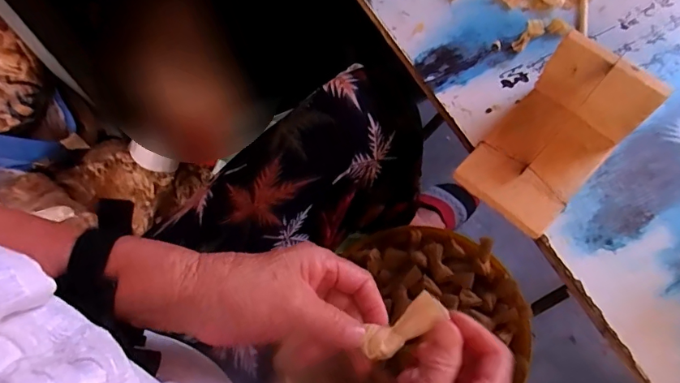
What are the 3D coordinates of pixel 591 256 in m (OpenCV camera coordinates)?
(0.174, 0.045, 0.321)

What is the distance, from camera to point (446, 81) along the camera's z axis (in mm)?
377

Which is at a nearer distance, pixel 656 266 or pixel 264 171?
pixel 656 266

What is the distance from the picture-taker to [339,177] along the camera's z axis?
39.5cm

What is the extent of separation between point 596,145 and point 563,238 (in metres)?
0.07

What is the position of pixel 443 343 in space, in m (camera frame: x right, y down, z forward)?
(0.064, 0.094, 0.285)

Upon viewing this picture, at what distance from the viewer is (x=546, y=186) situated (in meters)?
0.33

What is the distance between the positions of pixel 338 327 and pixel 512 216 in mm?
143

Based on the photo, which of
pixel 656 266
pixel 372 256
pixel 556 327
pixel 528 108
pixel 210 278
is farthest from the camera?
pixel 556 327

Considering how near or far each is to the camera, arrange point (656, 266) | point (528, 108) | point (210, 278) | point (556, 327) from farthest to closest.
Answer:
1. point (556, 327)
2. point (528, 108)
3. point (656, 266)
4. point (210, 278)

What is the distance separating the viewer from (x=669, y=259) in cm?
31.8

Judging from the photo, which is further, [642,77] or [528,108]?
[528,108]

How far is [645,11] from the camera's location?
395mm

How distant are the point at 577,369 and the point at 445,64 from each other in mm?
585

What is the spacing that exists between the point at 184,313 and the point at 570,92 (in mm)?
304

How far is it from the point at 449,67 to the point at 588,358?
580mm

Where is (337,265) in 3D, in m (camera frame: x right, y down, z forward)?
(-0.002, 0.051, 0.318)

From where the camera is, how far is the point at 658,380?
0.29 metres

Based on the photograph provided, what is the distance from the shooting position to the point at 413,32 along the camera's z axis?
39.5 centimetres

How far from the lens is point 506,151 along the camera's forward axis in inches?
13.35

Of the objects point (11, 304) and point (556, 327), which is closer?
point (11, 304)

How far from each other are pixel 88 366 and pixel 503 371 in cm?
23.2

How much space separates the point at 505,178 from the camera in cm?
33.2
